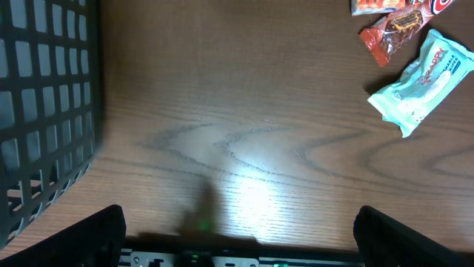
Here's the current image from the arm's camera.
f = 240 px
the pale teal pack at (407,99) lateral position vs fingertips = Right 20.7 cm.
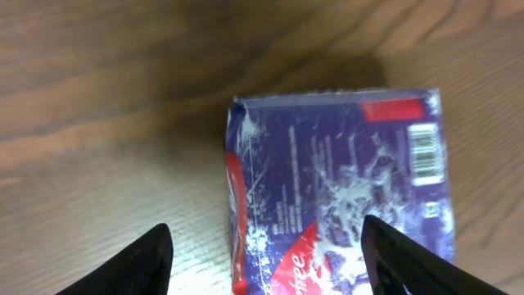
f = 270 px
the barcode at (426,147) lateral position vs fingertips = Right 9.0 cm.
